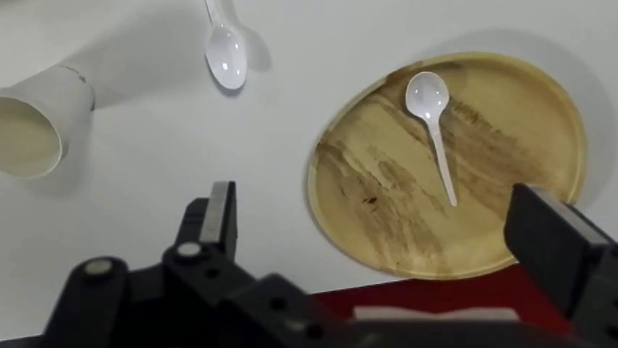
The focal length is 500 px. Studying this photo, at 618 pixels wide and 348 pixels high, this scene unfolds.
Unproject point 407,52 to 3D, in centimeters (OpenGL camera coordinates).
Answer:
(8.7, 10.9, -44.5)

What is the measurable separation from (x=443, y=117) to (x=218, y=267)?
0.400 m

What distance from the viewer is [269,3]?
42.2 centimetres

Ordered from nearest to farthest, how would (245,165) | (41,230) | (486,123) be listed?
(486,123), (245,165), (41,230)

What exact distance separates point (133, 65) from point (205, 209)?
361 mm

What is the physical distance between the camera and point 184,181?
20.54 inches

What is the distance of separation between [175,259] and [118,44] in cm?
38.8

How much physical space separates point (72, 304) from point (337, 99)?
394 millimetres

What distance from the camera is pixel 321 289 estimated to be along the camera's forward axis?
0.600 m

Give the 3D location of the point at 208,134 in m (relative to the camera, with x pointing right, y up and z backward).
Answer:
(-0.100, 0.039, -0.491)

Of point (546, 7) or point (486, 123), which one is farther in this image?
point (486, 123)

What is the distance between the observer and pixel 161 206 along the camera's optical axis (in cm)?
54.0

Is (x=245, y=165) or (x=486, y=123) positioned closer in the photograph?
(x=486, y=123)

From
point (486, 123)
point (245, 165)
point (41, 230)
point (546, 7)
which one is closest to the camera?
point (546, 7)

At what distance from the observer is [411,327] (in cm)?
8.8

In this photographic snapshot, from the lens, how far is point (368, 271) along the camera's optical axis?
583mm

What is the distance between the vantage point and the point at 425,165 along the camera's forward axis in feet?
1.648

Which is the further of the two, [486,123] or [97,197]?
[97,197]

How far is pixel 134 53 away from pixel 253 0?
0.123m

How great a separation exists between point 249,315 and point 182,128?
423 millimetres

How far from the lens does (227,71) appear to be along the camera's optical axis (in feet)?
1.436

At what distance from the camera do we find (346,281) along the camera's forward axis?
592 millimetres

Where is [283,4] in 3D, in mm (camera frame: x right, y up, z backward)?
(-22, 147, -423)
